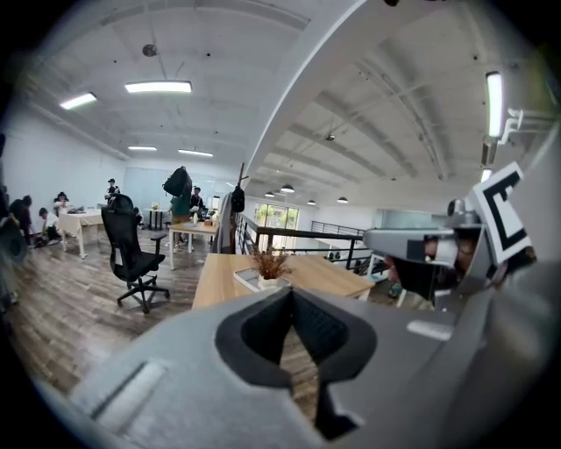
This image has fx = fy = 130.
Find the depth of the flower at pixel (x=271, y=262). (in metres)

About 0.650 metres.

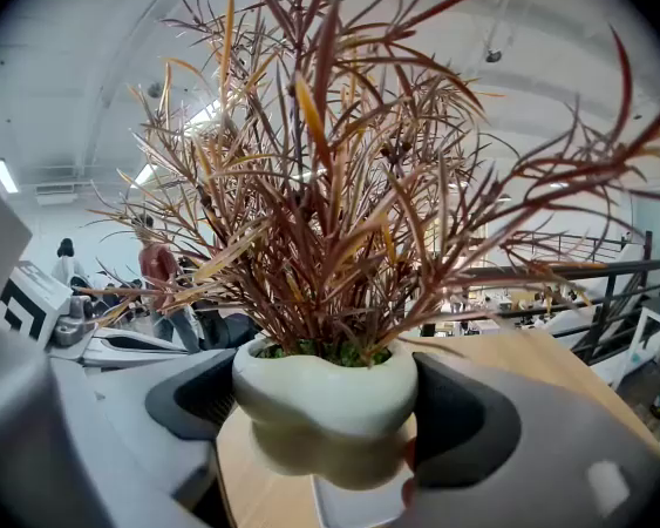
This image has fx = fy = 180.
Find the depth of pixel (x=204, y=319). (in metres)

About 1.136 metres.

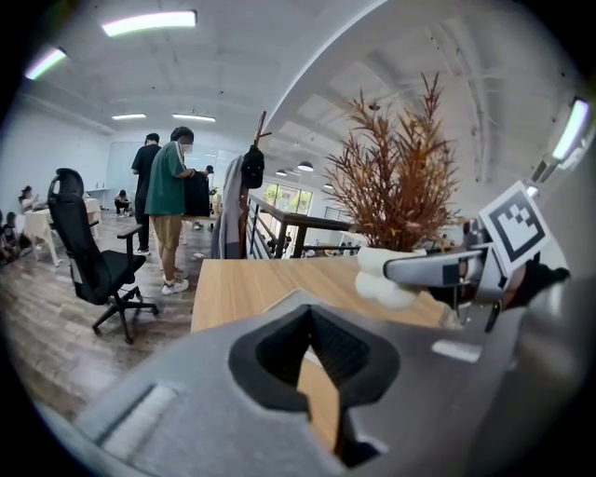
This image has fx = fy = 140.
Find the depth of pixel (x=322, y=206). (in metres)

About 6.738 metres.

